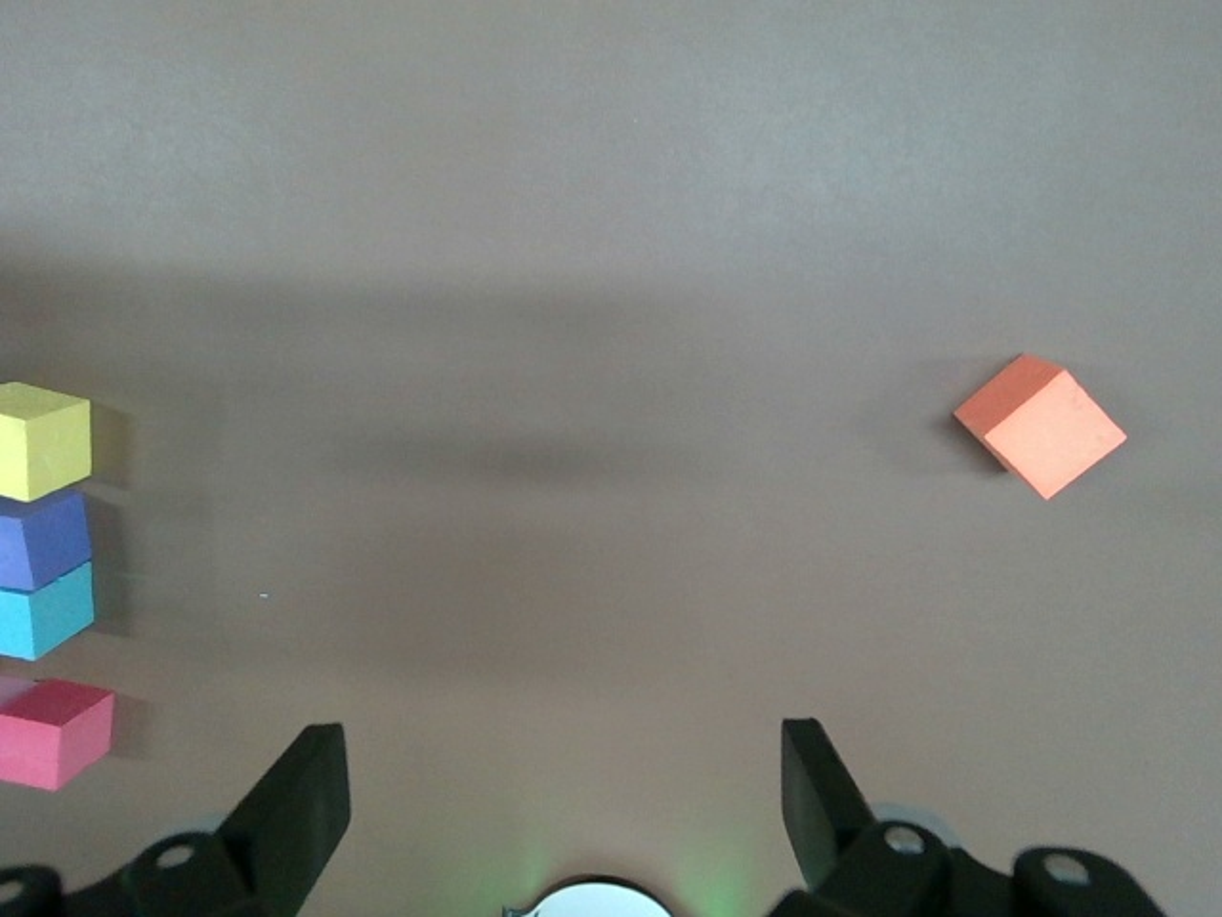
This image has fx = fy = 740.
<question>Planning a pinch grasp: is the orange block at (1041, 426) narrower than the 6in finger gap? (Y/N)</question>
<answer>Y</answer>
